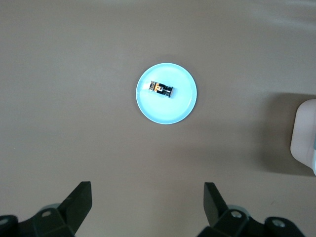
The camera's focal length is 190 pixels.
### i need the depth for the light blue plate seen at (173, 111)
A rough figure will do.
Relative to the camera, the light blue plate seen at (173, 111) sits at a depth of 602 mm.

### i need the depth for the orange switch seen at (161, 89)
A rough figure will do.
Relative to the camera, the orange switch seen at (161, 89) sits at a depth of 561 mm.

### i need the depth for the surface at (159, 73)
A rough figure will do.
Relative to the camera, the surface at (159, 73) sits at a depth of 590 mm.

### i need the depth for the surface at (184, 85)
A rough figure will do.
Relative to the camera, the surface at (184, 85) sits at a depth of 590 mm.

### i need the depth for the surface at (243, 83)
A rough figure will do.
Relative to the camera, the surface at (243, 83) sits at a depth of 591 mm.

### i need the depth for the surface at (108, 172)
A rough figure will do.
Relative to the camera, the surface at (108, 172) sits at a depth of 636 mm.

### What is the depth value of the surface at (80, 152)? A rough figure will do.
The surface at (80, 152) sits 632 mm from the camera.

